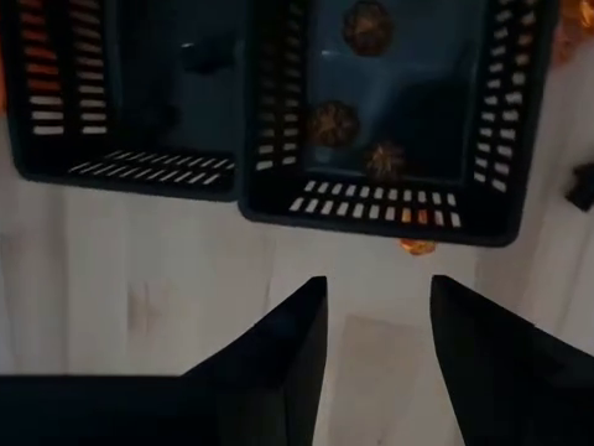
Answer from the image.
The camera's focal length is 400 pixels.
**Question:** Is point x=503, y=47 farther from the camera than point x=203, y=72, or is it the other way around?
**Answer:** point x=203, y=72

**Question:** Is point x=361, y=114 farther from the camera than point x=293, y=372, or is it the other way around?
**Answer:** point x=361, y=114

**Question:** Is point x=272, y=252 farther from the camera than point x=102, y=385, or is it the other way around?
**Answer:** point x=272, y=252

